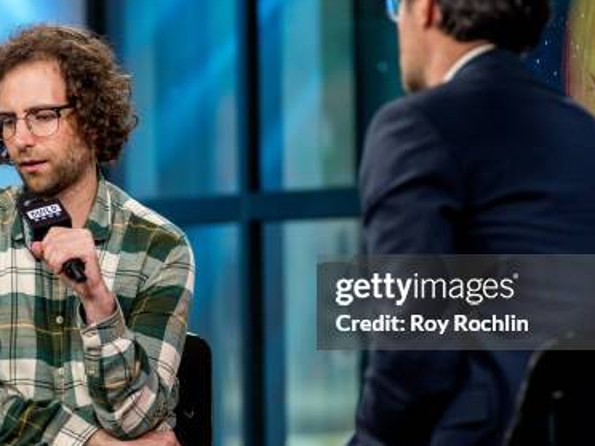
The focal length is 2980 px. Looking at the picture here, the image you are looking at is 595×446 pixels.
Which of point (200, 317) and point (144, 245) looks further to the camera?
point (200, 317)

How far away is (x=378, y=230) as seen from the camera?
142 inches

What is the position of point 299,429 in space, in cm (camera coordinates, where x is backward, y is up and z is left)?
(-956, -66, -1)

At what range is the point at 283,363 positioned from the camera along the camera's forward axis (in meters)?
9.63

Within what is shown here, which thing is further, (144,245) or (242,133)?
(242,133)

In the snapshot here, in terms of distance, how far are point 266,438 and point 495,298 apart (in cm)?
596

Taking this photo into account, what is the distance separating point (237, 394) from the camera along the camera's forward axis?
9.81m

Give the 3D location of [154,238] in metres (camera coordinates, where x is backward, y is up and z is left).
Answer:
(-5.09, -0.03, 0.25)

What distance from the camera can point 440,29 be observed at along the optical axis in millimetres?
3848

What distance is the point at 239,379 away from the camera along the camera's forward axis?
975cm

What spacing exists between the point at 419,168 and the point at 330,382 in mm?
5914

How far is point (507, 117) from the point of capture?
3716 millimetres

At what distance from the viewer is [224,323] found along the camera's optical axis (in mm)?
9936

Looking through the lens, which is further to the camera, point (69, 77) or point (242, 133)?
point (242, 133)

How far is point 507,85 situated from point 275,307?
233 inches

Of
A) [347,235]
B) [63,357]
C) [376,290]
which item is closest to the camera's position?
[376,290]

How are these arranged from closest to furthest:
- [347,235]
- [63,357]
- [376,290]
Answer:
[376,290], [63,357], [347,235]

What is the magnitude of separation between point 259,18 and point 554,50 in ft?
10.8

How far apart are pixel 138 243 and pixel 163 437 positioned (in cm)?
34

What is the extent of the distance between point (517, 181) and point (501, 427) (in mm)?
302

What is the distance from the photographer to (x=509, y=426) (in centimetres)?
354

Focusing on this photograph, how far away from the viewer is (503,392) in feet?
11.9

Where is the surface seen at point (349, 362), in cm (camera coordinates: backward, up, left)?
(-933, -44, -16)
